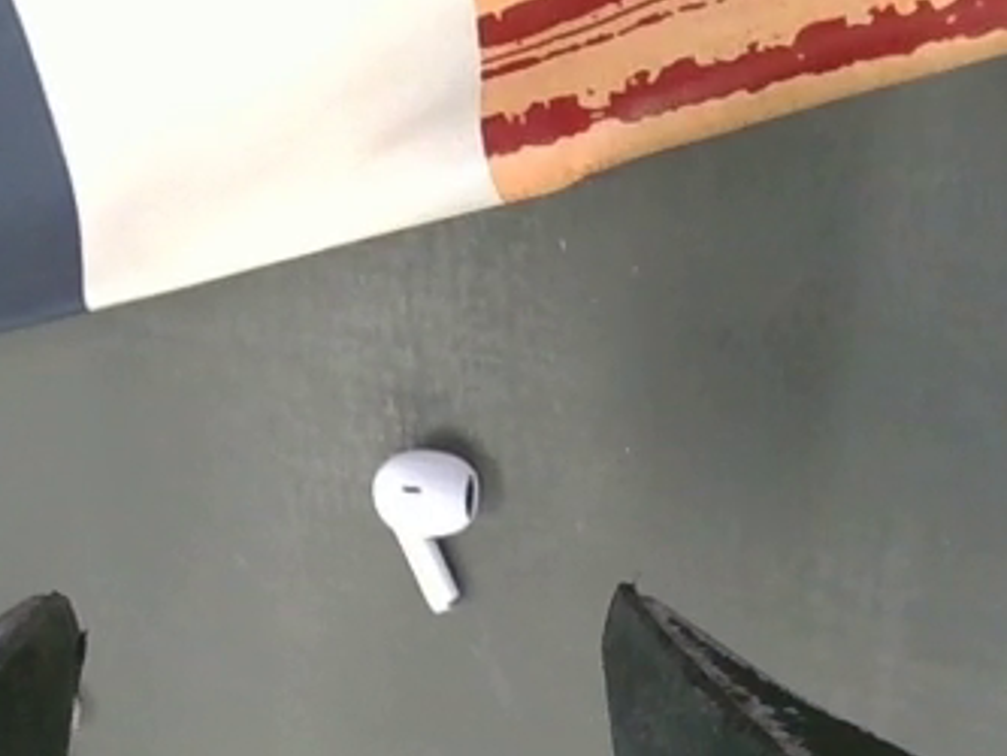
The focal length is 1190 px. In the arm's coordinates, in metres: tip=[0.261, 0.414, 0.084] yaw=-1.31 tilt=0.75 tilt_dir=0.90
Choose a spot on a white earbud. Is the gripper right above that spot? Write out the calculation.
White earbud: at (421, 491)
Where the gripper would land: (538, 473)
Gap right in the image ≈ -0.017 m
Gap up in the image ≈ -0.003 m
Image right, in the arm's axes = (cos(yaw), sin(yaw)) = (cos(-1.31), sin(-1.31)) = (0.258, -0.966)
Image up, in the arm's axes = (-sin(yaw), cos(yaw)) = (0.966, 0.258)
Move = gap right × image right + gap up × image up = -0.017 × (0.258, -0.966) + (-0.003) × (0.966, 0.258) = (-0.007, 0.016) m
New position = tip + move = (0.261, 0.414) + (-0.007, 0.016) = (0.254, 0.430) m
Length of the move = √((-0.007)² + 0.016²) = 0.017 m
Lined up (within 0.02 m)? 0.017 < 0.02, so yes
